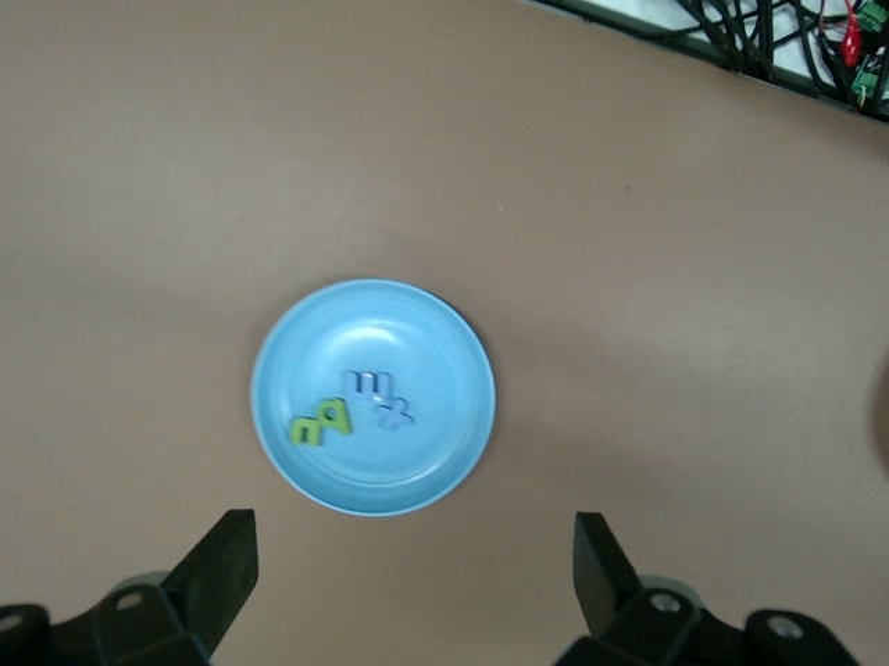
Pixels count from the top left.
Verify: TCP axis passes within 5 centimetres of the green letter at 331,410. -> No.
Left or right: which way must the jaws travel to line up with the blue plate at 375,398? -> Left.
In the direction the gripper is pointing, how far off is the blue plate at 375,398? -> 29.6 centimetres.
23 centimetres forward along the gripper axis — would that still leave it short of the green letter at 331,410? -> Yes.
